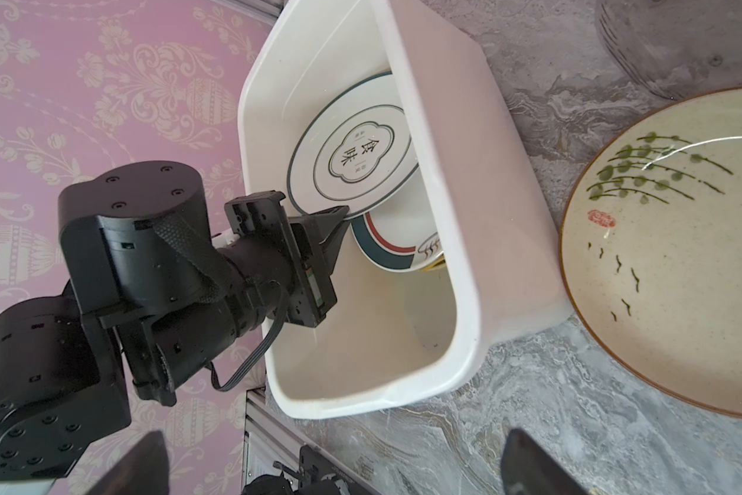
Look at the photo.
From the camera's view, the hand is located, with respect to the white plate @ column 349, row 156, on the left.
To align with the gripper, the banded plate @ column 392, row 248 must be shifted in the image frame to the left.
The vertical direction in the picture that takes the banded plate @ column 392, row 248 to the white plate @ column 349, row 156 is up.
